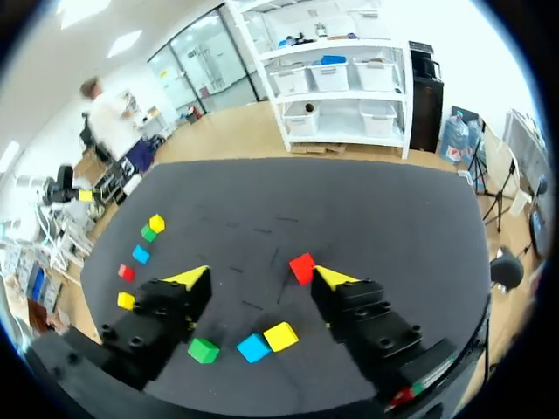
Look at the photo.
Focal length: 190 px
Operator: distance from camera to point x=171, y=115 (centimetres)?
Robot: Around 388.2cm.
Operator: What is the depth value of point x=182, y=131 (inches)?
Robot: Looks like 143.5in.
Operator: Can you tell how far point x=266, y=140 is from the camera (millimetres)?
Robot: 2076mm.
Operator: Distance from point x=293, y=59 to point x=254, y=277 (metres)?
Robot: Roughly 1.890m in a straight line.
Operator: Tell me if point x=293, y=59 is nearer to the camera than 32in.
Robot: No
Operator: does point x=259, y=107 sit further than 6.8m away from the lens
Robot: No
